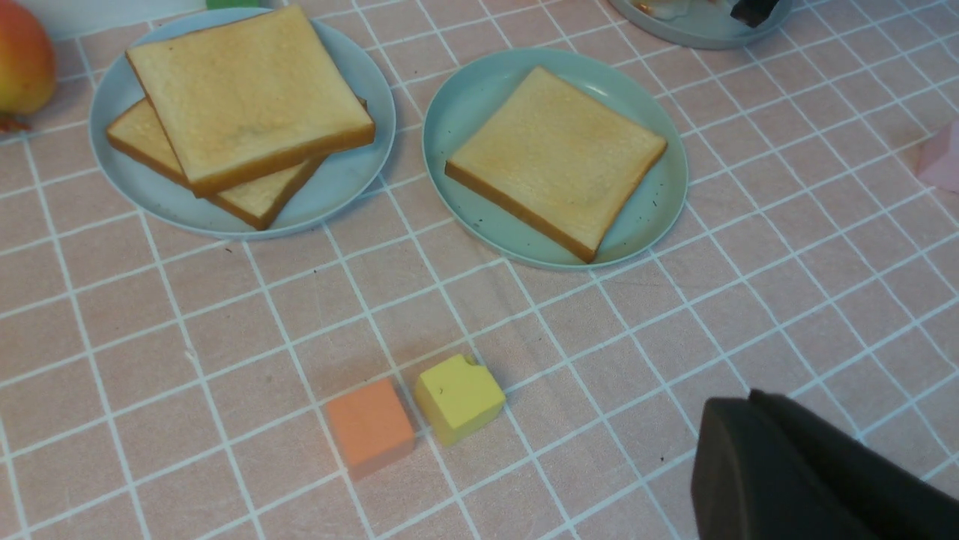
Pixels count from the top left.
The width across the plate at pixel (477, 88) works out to 0.189m.
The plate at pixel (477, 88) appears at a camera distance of 0.509m.
